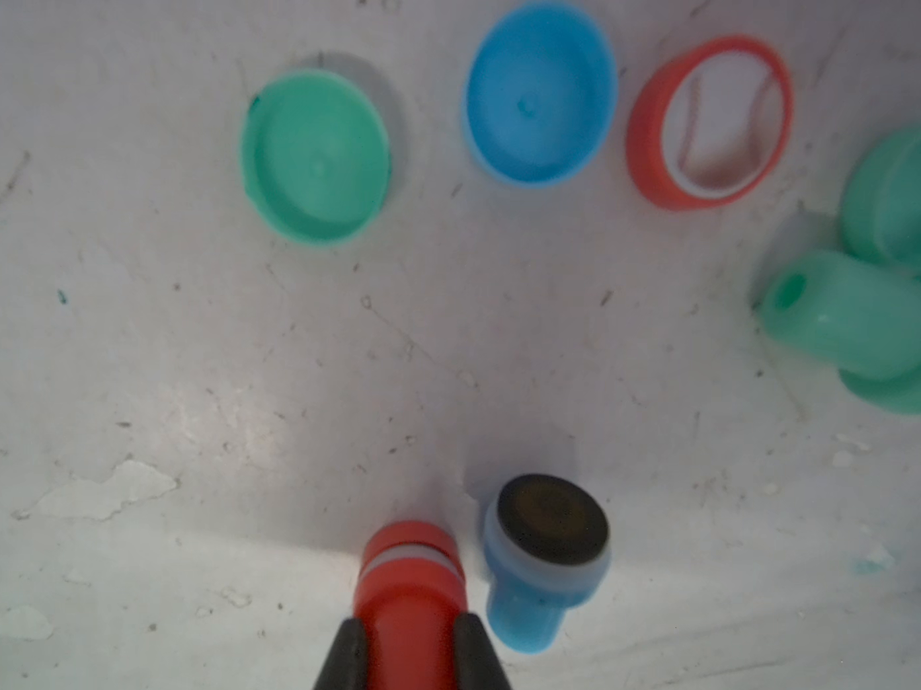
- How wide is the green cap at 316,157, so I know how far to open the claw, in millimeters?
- 27 mm
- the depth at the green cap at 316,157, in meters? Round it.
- 0.08 m
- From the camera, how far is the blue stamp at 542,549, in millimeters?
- 95 mm
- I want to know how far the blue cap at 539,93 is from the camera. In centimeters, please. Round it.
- 8 cm
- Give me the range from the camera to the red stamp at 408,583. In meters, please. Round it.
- 0.09 m
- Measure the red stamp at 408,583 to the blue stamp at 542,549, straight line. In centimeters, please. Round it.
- 3 cm
